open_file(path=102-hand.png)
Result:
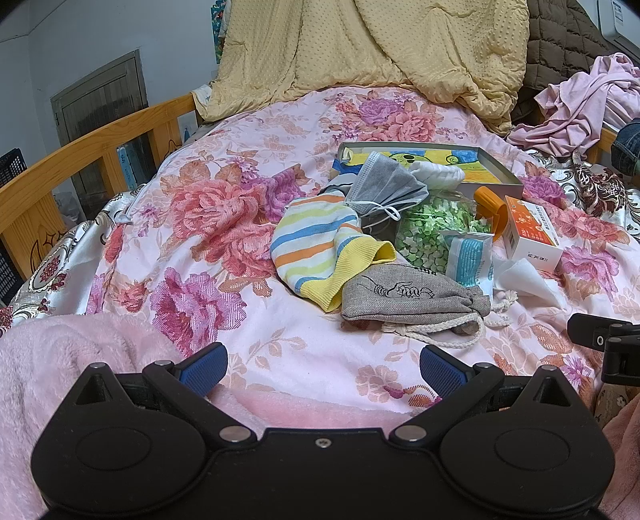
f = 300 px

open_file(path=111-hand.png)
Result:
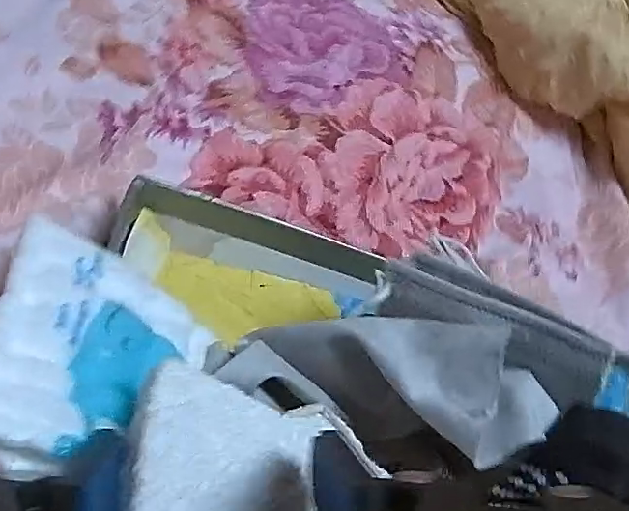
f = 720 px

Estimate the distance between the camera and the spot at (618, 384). about 43.0 cm
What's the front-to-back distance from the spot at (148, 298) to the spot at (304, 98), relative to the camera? about 24.1 cm
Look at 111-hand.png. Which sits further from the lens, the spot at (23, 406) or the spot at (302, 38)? the spot at (302, 38)
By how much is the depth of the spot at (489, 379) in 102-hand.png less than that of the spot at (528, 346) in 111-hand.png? 14.4 cm
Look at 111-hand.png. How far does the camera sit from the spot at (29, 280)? about 18.2 cm
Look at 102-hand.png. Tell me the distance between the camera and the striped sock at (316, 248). about 32.5 cm
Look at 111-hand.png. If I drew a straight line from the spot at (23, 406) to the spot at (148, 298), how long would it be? about 7.0 cm
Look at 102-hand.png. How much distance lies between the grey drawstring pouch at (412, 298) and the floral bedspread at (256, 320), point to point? about 13.9 cm
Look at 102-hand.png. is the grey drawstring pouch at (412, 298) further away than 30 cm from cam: no
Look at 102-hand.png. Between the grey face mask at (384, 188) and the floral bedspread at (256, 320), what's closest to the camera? the floral bedspread
